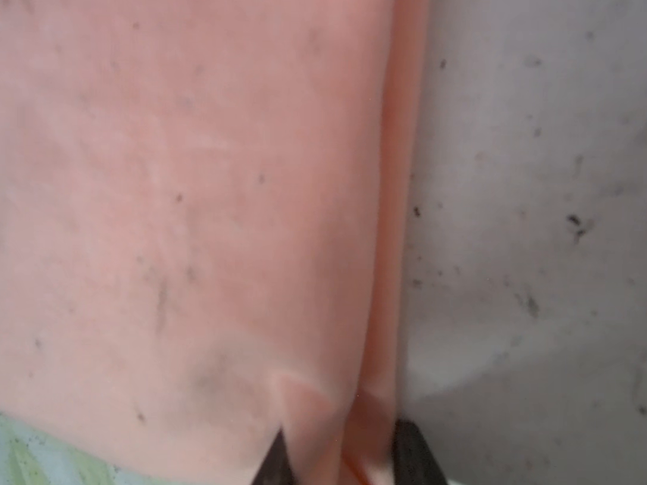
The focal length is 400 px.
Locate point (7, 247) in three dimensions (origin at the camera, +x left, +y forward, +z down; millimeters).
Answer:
(92, 124, 1)

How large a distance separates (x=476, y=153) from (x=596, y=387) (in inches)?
1.91

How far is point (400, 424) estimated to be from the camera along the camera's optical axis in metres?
0.092

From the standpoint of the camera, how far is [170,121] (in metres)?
0.082

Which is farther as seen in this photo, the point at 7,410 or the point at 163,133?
the point at 7,410

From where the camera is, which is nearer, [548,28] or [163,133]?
[548,28]

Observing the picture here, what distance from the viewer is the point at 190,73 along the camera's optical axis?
3.06 inches

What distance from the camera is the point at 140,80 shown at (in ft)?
0.270

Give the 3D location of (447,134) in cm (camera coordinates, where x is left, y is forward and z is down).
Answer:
(-2.4, 7.3, -1.9)

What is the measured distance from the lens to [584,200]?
0.222 feet

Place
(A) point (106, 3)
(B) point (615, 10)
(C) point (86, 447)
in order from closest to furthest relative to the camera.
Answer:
1. (B) point (615, 10)
2. (A) point (106, 3)
3. (C) point (86, 447)

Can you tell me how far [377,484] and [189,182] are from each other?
79mm

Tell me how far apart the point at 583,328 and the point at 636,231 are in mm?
19

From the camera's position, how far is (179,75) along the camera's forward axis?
0.258ft

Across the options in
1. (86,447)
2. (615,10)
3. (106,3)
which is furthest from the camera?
(86,447)

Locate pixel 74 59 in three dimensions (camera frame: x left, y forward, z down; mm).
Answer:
(54, 88, -37)

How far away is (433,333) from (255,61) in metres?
0.064

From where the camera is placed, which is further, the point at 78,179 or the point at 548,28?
the point at 78,179

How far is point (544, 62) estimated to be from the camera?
64mm

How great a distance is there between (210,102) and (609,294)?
82 millimetres

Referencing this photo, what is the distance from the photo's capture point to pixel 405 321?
89 millimetres

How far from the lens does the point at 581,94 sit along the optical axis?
0.063 meters

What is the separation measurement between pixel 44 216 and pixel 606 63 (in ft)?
0.423
